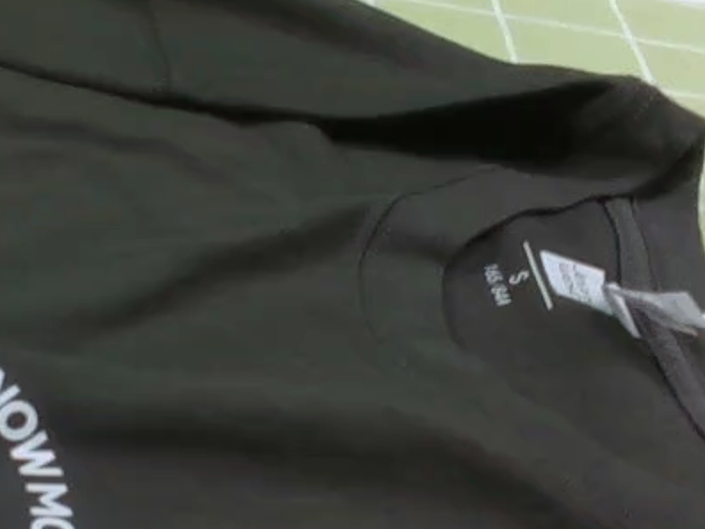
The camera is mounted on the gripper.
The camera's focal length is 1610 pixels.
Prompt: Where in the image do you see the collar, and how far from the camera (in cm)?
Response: (625, 294), 44.4 cm

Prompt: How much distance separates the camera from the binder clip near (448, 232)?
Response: Not in view.

